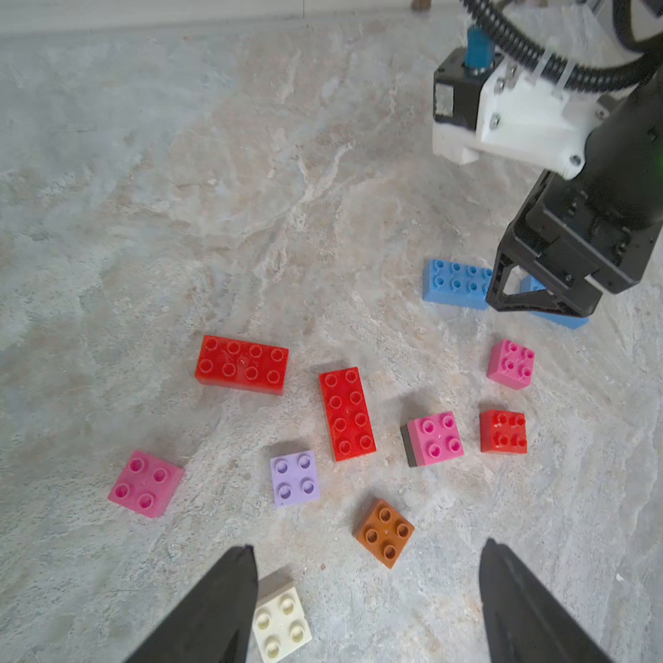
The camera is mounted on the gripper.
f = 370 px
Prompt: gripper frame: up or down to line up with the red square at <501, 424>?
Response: down

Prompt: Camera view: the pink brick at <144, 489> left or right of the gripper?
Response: left

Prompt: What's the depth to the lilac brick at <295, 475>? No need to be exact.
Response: ~0.25 meters

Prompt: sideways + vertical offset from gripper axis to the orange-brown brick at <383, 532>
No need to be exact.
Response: 0.01 meters right, then 0.14 meters down

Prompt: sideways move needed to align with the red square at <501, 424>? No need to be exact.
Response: 0.11 meters right

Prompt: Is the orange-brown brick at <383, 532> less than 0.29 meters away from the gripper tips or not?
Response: yes

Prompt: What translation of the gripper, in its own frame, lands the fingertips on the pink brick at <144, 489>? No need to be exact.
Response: 0.14 meters left, then 0.09 meters down, then 0.11 meters forward

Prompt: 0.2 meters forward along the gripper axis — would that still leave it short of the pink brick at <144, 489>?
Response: no

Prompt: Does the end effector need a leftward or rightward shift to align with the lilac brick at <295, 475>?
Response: left

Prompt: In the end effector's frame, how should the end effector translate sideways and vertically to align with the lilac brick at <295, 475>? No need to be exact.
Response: 0.05 meters left, then 0.10 meters down

